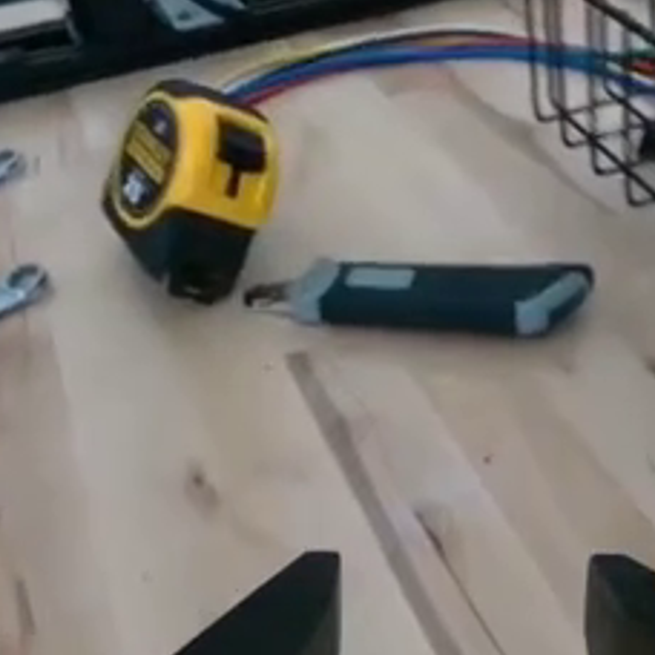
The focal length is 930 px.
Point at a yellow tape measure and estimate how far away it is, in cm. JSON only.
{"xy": [188, 193], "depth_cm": 38.9}
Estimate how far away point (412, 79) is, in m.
0.579
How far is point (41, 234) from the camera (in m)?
0.479
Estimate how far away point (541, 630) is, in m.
0.291
